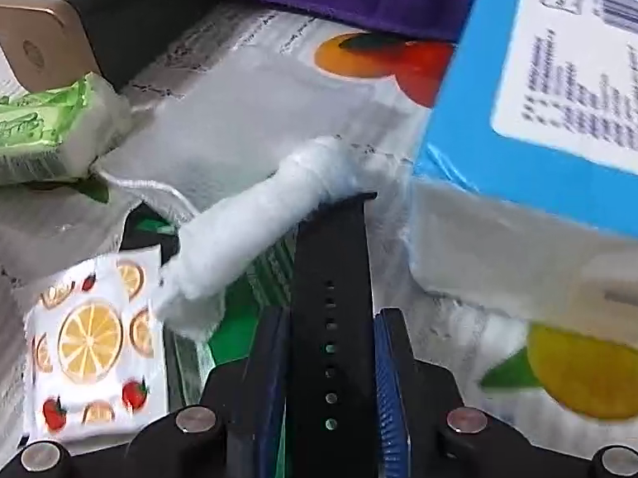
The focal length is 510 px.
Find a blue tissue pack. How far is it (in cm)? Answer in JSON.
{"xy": [568, 128], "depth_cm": 12.8}
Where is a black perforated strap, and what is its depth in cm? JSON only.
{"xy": [331, 376], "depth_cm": 11.6}
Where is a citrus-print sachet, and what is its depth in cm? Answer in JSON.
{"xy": [93, 343], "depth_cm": 14.4}
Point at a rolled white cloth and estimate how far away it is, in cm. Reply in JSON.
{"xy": [254, 210], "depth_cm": 13.8}
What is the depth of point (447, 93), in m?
0.143
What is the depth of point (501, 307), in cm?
15.1
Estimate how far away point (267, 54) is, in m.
0.258
